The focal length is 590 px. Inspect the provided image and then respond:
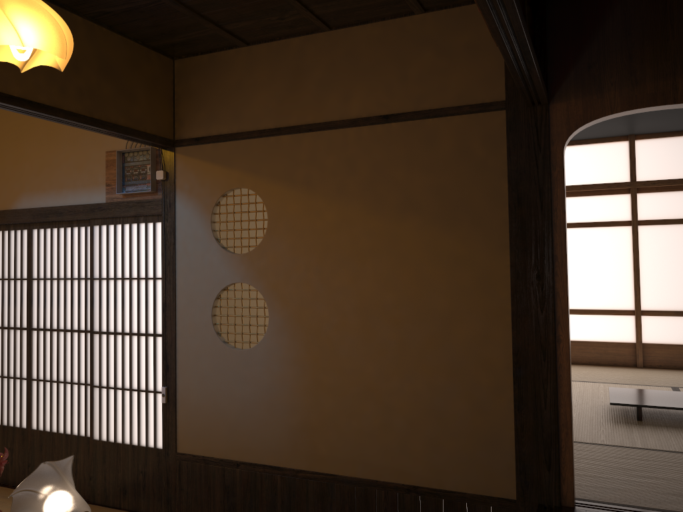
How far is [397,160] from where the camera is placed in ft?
10.9

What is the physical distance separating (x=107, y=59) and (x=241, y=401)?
7.18ft

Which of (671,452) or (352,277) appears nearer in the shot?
(352,277)

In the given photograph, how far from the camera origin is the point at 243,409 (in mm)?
3664

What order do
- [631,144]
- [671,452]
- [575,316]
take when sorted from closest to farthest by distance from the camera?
[671,452]
[631,144]
[575,316]

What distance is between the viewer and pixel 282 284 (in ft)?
11.7

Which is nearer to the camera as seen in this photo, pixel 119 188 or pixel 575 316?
pixel 119 188

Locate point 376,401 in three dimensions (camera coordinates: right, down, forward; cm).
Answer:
(20, 91, 332)

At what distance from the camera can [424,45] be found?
129 inches

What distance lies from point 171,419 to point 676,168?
9767 millimetres

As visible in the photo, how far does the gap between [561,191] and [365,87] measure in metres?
1.23

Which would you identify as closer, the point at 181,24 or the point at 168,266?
the point at 181,24

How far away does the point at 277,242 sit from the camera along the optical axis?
360 centimetres

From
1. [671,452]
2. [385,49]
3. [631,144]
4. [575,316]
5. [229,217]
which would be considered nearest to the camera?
[385,49]

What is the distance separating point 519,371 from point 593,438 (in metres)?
1.45

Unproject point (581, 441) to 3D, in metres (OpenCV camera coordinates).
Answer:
(1.60, 1.35, 3.94)

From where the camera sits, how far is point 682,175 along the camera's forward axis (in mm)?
10255

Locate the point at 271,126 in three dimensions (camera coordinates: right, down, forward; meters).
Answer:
(-0.43, -0.69, 3.64)

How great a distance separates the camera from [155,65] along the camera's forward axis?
12.4 feet

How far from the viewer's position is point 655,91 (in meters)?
2.81

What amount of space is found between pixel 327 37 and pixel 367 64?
0.32 m

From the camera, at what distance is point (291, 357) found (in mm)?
3542

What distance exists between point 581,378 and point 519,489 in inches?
134
